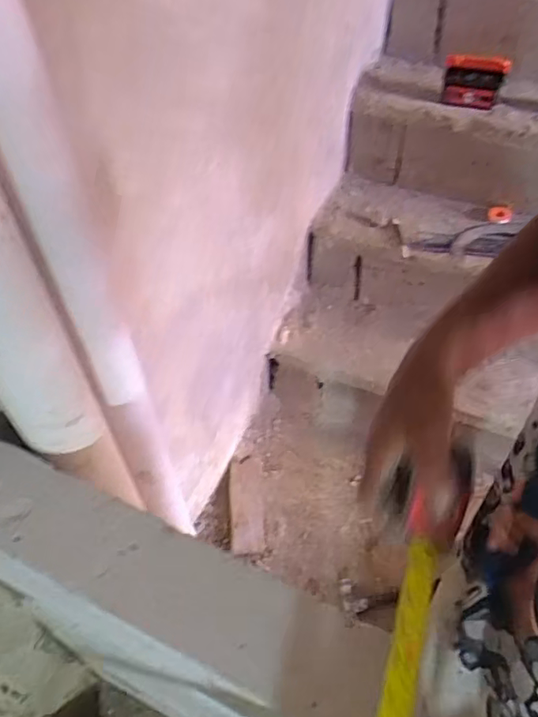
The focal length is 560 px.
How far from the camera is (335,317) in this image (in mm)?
1584

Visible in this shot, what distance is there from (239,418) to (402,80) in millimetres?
1000

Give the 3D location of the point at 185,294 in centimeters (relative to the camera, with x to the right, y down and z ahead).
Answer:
(-15.2, -11.6, 102.2)

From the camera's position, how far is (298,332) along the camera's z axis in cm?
155.6

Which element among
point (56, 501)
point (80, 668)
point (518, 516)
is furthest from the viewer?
point (80, 668)

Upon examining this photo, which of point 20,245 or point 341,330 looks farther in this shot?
point 341,330

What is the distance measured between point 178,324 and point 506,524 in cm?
77.9

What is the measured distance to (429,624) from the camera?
410 millimetres

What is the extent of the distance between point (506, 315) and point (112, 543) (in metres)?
0.417

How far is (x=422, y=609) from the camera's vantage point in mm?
417

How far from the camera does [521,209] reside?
1.432 m

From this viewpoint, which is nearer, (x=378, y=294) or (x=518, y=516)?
(x=518, y=516)

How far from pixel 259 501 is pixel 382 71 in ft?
3.833

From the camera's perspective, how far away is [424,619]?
0.413 metres

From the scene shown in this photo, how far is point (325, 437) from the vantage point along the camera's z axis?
5.102 ft

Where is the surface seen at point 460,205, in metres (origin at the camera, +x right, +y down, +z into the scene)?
(0.511, -0.406, 1.504)

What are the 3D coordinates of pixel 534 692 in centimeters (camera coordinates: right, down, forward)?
(14.7, 18.5, 30.8)

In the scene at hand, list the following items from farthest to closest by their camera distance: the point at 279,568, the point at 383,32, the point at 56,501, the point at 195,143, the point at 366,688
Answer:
the point at 383,32 → the point at 279,568 → the point at 195,143 → the point at 56,501 → the point at 366,688

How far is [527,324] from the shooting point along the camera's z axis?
0.443 meters

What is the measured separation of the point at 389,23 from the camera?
147.8 cm

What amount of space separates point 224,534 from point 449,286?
84.8 cm

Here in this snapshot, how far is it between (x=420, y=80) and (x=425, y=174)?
0.930ft

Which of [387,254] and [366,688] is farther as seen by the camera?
[387,254]
